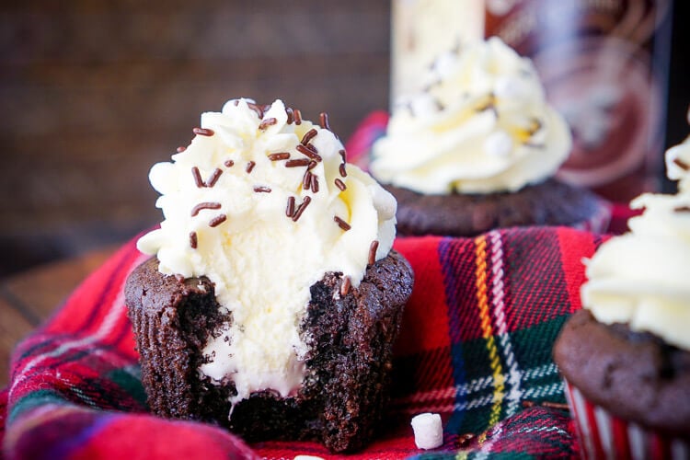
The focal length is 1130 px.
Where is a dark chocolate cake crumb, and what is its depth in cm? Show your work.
Location: (329, 356)
Edges: (139, 348), (390, 362)
Size in the image = √((390 − 139)² + (362 − 348)²) = 251 px
Physical size ≈ 6.0 cm
Depth = focal length × physical size ÷ size in the image = 1130 × 6.0 ÷ 251 = 27.0 cm
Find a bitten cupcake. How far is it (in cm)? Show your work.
Location: (269, 283)
Edges: (249, 101), (285, 438)
Size in the image = √((285 − 249)² + (438 − 101)²) = 339 px
Physical size ≈ 8.1 cm
Depth = focal length × physical size ÷ size in the image = 1130 × 8.1 ÷ 339 = 27.0 cm
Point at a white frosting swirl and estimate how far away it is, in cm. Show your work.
Location: (265, 235)
Edges: (262, 389), (265, 108)
Size in the image = √((265 − 262)² + (389 − 108)²) = 281 px
Physical size ≈ 6.7 cm
Depth = focal length × physical size ÷ size in the image = 1130 × 6.7 ÷ 281 = 26.9 cm
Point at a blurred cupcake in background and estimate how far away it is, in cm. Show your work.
Location: (480, 151)
Edges: (396, 109), (609, 213)
Size in the image = √((609 − 396)² + (213 − 109)²) = 237 px
Physical size ≈ 7.7 cm
Depth = focal length × physical size ÷ size in the image = 1130 × 7.7 ÷ 237 = 36.7 cm
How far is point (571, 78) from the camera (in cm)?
46.2
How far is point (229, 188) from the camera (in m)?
0.267
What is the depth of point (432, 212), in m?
0.355
